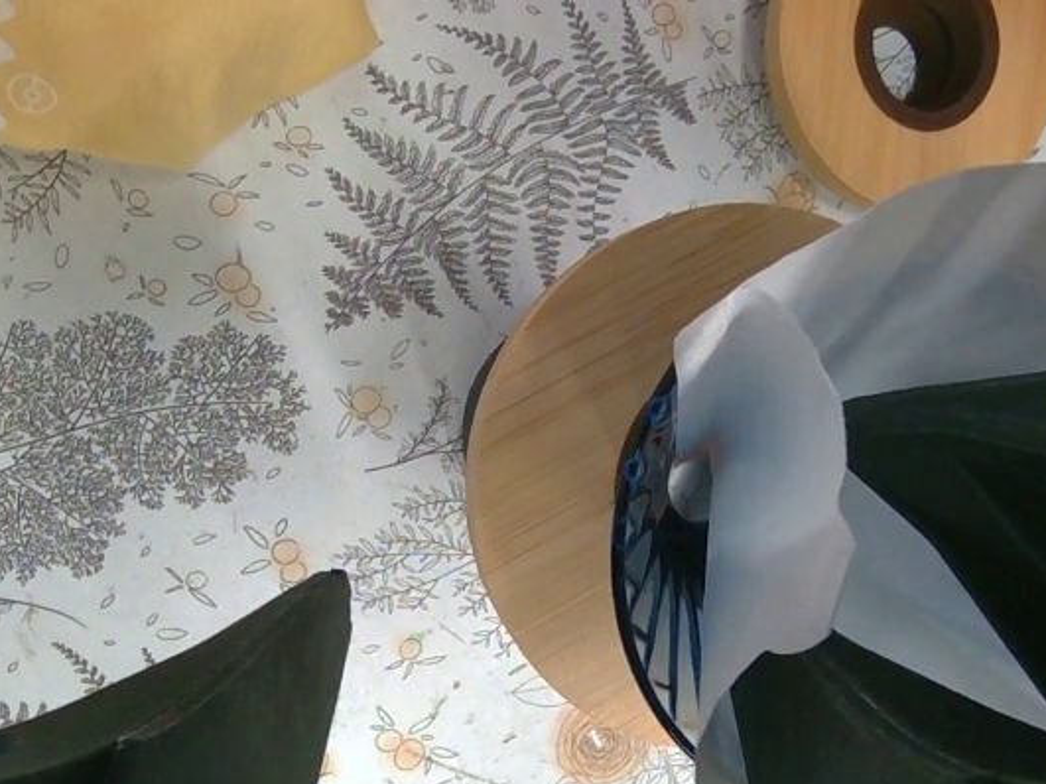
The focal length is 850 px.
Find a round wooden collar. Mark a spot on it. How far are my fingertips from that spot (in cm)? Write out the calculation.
Where the fingertips would meet: at (537, 589), depth: about 14.9 cm
Round wooden collar: at (584, 363), depth: about 17.0 cm
Ahead = object depth - fingertip depth = 17.0 - 14.9 = 2.1 cm
Right of the fingertips: about 0.9 cm
Down from the fingertips: about -4.3 cm
Total distance = sqrt(ahead^2 + right^2 + down^2) = sqrt(2.1^2 + 0.9^2 + (-4.3)^2) = 4.9 cm
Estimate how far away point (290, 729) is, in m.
0.115
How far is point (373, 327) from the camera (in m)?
0.298
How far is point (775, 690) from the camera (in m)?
0.115
